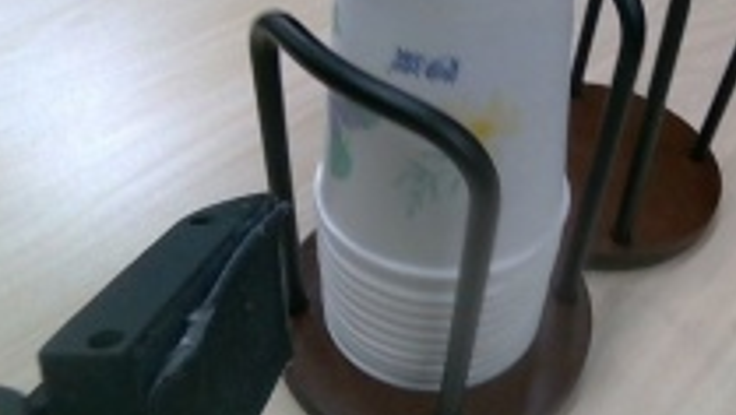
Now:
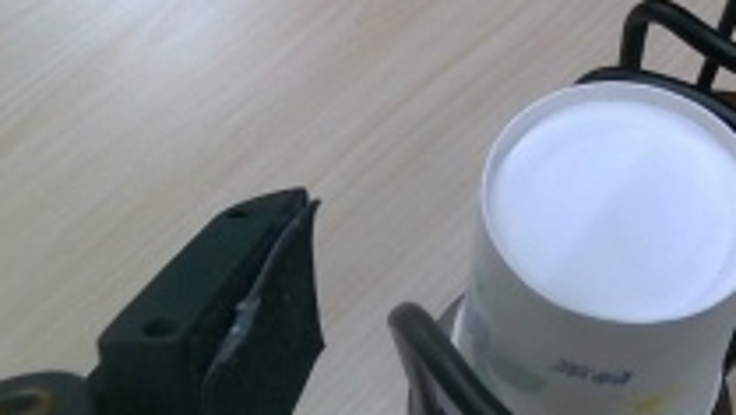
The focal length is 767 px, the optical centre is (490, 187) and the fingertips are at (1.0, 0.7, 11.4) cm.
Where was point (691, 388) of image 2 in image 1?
[529, 129]
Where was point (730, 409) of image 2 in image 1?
[590, 311]
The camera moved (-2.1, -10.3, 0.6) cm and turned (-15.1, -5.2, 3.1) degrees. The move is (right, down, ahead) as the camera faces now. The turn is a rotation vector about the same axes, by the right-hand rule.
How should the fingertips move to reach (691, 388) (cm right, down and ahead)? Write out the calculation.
In image 1: (529, 129)
Lens distortion: small
Without the rotation = (529, 129) rotated by (15.1, 5.2, -3.1) degrees = (595, -89)
Shift in y = -89 − 388 = -477 px
Pixels from centre = -89 − 187 = -276 px
Depth = (focal length × move down − pixels from centre × move ahead) ÷ shift = (767 × (-10.3) − (-276) × 0.6) ÷ (-477) = (-7900.1 − (-165.6)) ÷ (-477) = -7734.5 ÷ (-477) = 16.2 cm
Right of the camera = (x − centre x) × depth ÷ focal length = (691 − 490) × 16.2 ÷ 767 = 4.2 cm
Down from the camera = (y − centre y) × depth ÷ focal length = (388 − 187) × 16.2 ÷ 767 = 4.2 cm
Offset = (right, down, depth) − fingertips = (4.2, 4.2, 16.2) − (1.0, 0.7, 11.4) = (3.2, 3.5, 4.8) cm
Between the fingers? no
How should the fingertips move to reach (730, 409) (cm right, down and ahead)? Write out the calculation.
In image 1: (590, 311)
Lens distortion: small
Without the rotation = (590, 311) rotated by (15.1, 5.2, -3.1) degrees = (662, 100)
Shift in y = 100 − 409 = -309 px
Pixels from centre = 100 − 187 = -87 px
Depth = (focal length × move down − pixels from centre × move ahead) ÷ shift = (767 × (-10.3) − (-87) × 0.6) ÷ (-309) = (-7900.1 − (-52.2)) ÷ (-309) = -7847.9 ÷ (-309) = 25.4 cm
Right of the camera = (x − centre x) × depth ÷ focal length = (730 − 490) × 25.4 ÷ 767 = 7.9 cm
Down from the camera = (y − centre y) × depth ÷ focal length = (409 − 187) × 25.4 ÷ 767 = 7.4 cm
Offset = (right, down, depth) − fingertips = (7.9, 7.4, 25.4) − (1.0, 0.7, 11.4) = (6.9, 6.7, 14.0) cm
Between the fingers? no
